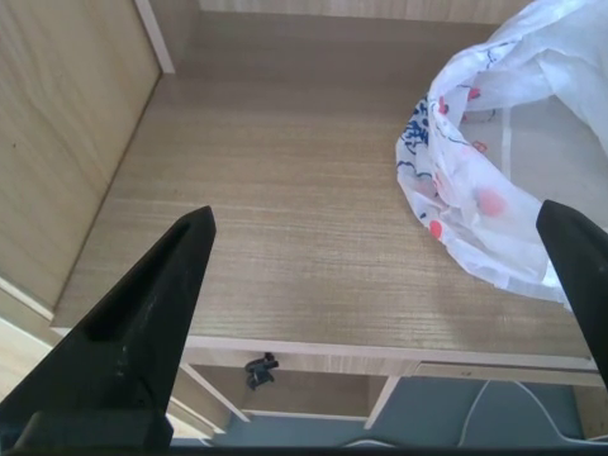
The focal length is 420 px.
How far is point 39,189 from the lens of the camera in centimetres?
32.2

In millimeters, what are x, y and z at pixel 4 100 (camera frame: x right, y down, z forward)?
(-193, -82, 287)

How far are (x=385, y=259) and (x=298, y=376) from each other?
0.537 metres

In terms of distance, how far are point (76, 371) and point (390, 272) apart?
292 mm

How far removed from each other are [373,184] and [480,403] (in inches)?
28.42

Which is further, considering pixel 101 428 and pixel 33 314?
pixel 33 314

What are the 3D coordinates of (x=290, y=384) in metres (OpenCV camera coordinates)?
(-0.023, 0.301, 0.806)

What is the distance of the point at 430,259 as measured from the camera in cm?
35.1

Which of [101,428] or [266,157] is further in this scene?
[266,157]

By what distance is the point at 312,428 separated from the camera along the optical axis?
85.5 centimetres

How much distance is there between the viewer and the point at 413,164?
39.3 cm

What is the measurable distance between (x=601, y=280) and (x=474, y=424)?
92.6 cm

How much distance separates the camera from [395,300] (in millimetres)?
331

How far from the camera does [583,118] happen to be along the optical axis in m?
0.421

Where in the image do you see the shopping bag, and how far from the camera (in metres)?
(564,165), 0.401 metres

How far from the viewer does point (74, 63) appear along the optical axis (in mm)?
350

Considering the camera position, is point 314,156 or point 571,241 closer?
point 571,241

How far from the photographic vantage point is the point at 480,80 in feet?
1.418
